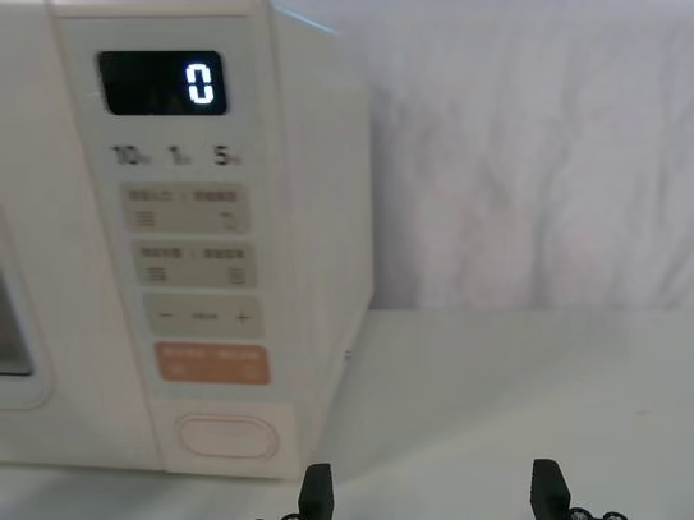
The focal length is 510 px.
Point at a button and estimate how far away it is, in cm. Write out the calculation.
Position in the image: (229, 436)
Endpoints: (177, 434), (277, 439)
Span in the image = sqrt((277 - 177)**2 + (439 - 434)**2) = 100 px
Actual span ~ 5.6 cm
Distance = focal length * actual span / span in the image = 510 * 5.6 / 100 = 28.6 cm
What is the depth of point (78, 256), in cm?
23.5
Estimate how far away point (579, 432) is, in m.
0.345
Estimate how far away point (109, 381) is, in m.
0.264
